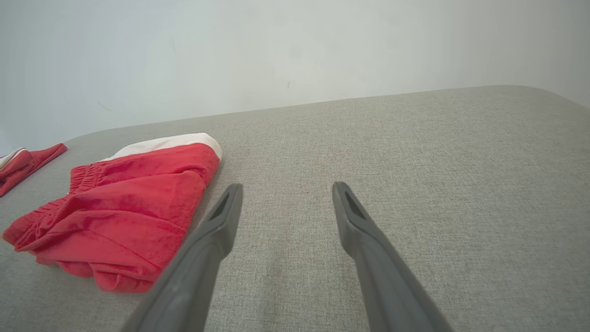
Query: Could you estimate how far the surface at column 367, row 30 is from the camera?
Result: roughly 50.6 centimetres
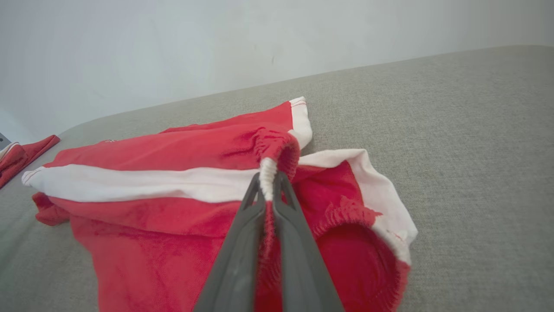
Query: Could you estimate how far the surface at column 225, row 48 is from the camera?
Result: roughly 53.8 centimetres
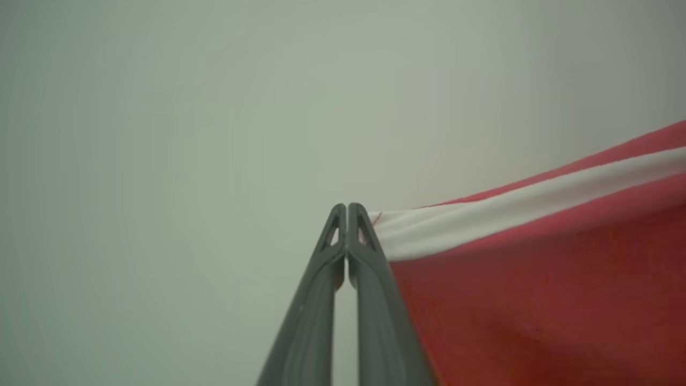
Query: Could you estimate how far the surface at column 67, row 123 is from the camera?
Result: roughly 38.5 centimetres
